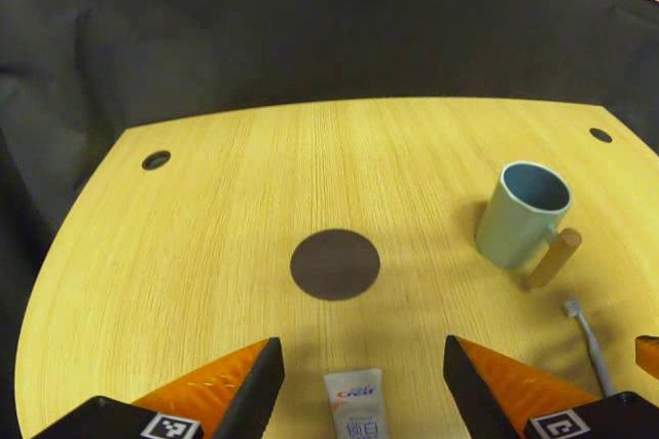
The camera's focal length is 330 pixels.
Query: Which side of the cup, right or left as the camera sees it, would you poke so that it slides farther from the toothpaste?
Result: Left
Query: Reading the image from its top edge downward, does the toothpaste come before the cup?
Result: No
Query: A hand sweeping in sideways from the right side of the frame would come level with which one first, the toothpaste or the cup?
Result: The cup
Query: If you pan a magnifier downward starting at the photo's top edge, which of the toothpaste or the cup does it pass over first?
Result: The cup
